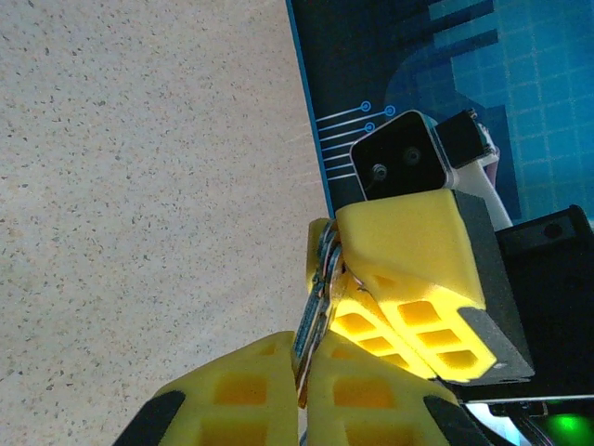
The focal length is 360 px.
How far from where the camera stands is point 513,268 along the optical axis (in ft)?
0.446

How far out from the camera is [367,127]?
63.4 centimetres

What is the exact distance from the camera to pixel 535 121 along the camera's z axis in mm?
521

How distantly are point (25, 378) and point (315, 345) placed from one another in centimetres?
22.8

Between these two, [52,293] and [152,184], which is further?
[152,184]

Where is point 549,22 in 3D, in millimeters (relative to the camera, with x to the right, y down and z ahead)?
(350, -276, 495)

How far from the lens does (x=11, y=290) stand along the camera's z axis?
0.714ft

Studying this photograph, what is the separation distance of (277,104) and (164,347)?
0.376 meters

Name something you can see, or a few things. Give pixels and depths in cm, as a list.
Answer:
- key (310, 324): 8.3 cm

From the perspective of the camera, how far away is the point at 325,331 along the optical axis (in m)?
0.086

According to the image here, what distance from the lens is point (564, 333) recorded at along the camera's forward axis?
0.376ft

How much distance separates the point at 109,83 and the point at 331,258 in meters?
0.291

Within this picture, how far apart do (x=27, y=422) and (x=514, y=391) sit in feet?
0.860

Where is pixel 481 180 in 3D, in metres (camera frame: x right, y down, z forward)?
(0.088, -0.020, 0.171)

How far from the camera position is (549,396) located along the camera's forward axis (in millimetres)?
109

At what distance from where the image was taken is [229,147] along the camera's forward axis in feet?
1.393

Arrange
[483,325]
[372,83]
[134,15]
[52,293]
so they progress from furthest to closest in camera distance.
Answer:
[372,83] → [134,15] → [52,293] → [483,325]

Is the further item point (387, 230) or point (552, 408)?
point (552, 408)
